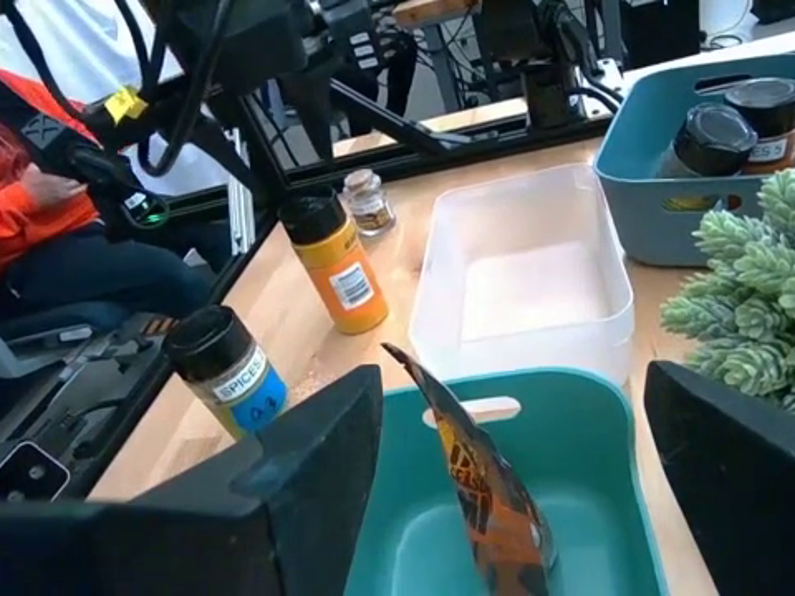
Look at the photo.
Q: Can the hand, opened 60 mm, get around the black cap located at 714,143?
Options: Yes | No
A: Yes
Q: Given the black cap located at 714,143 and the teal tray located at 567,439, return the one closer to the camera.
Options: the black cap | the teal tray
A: the teal tray
